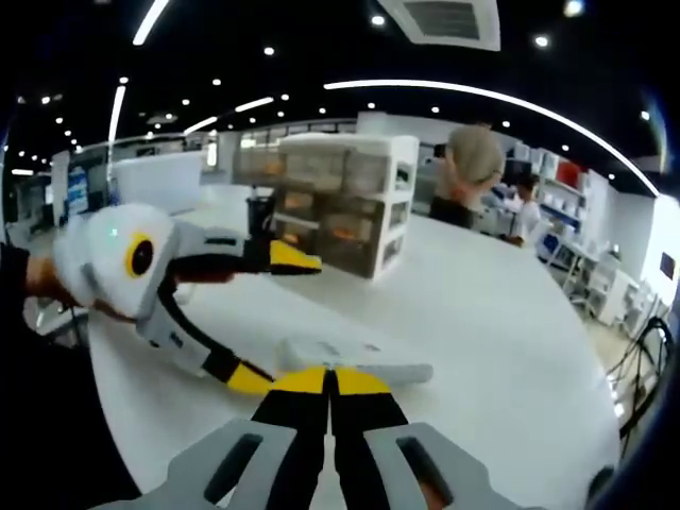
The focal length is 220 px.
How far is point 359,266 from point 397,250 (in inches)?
5.21

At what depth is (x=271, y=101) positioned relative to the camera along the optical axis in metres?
3.882

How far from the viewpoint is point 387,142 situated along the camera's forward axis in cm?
27.8

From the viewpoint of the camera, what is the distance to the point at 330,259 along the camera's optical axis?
1.299 ft

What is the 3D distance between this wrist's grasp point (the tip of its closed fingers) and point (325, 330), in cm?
13.0

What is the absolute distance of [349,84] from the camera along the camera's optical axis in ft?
9.460

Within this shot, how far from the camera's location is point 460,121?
11.788 ft

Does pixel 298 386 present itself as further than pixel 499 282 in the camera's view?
No

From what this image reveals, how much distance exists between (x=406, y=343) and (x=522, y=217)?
201.7 cm

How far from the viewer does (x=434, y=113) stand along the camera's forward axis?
3.703 m

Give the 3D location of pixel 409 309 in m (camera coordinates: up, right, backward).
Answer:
(-0.066, 0.107, -0.304)

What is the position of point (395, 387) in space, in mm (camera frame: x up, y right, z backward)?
(-115, 56, -180)

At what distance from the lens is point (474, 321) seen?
282mm

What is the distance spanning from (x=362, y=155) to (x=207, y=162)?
20.804ft

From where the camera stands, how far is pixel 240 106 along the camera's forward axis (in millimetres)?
3977

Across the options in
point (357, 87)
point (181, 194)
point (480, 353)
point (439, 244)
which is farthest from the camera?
point (357, 87)

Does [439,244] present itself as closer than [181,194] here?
Yes

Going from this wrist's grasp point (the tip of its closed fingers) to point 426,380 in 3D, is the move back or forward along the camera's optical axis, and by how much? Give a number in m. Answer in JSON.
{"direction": "forward", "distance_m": 0.043}

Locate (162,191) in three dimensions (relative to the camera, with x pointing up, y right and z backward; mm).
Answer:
(265, -638, -623)

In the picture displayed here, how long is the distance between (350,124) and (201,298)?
5317 millimetres

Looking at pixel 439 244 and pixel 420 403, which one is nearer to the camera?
pixel 420 403

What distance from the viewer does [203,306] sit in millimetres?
264

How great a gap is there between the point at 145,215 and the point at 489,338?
38.2 centimetres

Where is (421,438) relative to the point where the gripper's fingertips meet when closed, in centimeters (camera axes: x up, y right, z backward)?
(0.3, 1.5, 7.9)

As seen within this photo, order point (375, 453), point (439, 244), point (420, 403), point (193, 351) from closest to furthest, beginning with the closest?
point (375, 453) → point (193, 351) → point (420, 403) → point (439, 244)

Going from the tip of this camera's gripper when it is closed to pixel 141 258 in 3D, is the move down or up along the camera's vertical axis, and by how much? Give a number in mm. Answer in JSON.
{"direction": "up", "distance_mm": 58}

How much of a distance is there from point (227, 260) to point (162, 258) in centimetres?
5.3
